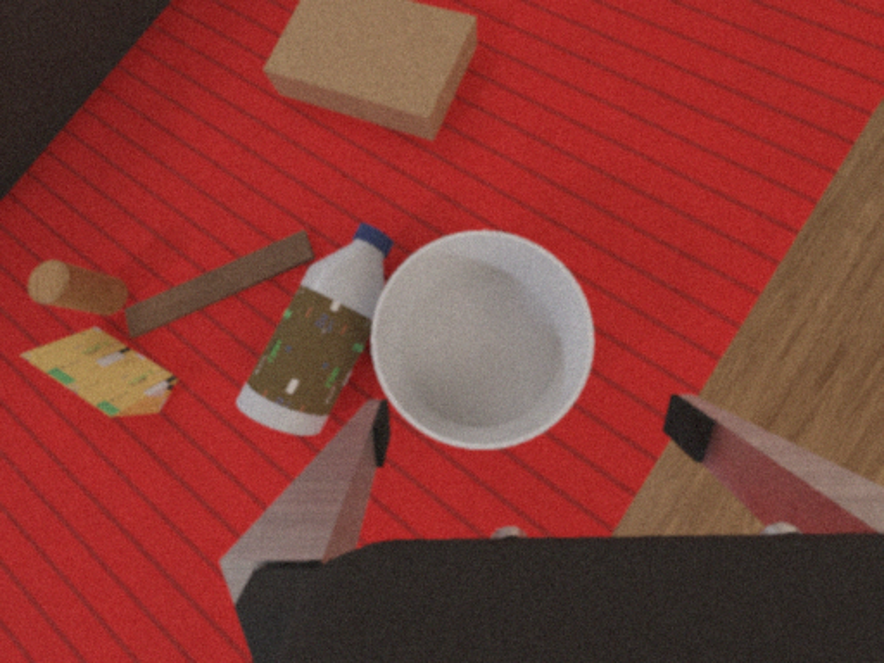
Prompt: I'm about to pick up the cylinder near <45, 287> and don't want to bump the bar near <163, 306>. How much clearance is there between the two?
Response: 8 mm

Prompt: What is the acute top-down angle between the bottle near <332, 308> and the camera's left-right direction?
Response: 64 deg

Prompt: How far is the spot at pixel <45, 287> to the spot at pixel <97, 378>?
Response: 84 mm

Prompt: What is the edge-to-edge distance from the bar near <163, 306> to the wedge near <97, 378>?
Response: 11 mm

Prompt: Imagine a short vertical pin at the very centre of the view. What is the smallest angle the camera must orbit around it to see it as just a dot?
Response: 11 deg

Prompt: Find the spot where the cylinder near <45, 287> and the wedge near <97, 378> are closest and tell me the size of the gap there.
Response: 13 mm

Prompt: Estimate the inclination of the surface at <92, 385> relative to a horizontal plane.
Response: 49 deg

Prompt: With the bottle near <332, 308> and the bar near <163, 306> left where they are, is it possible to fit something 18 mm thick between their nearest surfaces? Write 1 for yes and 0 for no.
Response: 1

